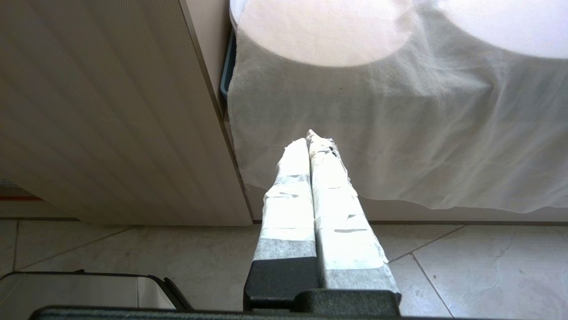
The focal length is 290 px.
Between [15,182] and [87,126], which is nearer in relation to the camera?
[87,126]

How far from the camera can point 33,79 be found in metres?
0.284

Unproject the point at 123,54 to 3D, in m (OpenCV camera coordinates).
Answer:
(-0.148, -0.099, 0.258)

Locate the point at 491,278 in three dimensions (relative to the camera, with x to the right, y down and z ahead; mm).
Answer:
(466, 259, 626)

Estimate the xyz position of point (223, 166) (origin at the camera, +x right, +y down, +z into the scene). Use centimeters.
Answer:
(-9.2, 0.6, 43.4)

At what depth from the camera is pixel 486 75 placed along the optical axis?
327 millimetres

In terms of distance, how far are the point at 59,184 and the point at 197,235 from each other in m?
0.313

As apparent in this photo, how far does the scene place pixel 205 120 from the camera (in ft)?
1.123

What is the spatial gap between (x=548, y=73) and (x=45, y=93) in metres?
0.559

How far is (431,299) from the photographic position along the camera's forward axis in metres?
0.607

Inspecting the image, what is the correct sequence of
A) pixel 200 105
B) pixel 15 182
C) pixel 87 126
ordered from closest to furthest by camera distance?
pixel 200 105 < pixel 87 126 < pixel 15 182

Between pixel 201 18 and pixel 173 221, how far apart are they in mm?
500

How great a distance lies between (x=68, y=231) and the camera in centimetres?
72.1

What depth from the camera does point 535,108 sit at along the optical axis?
1.121ft

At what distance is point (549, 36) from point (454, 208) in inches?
14.00

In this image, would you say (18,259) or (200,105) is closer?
(200,105)

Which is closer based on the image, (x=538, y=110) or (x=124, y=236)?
(x=538, y=110)

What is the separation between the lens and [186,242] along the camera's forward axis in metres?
0.697

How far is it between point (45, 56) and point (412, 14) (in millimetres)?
405

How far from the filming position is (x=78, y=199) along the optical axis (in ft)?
1.821

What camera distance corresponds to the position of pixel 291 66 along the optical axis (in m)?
0.311

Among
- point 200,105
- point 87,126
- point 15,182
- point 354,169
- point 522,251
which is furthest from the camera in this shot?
point 522,251

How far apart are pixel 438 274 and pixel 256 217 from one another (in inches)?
16.99
